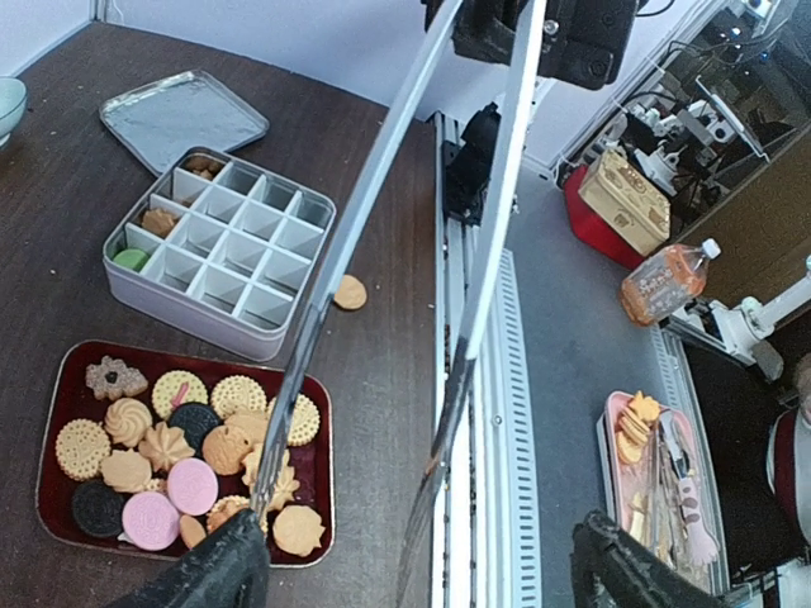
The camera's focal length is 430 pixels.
The dark red tray at (61,395) closer than 8.9 inches to the fingertips? Answer in JSON.
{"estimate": false}
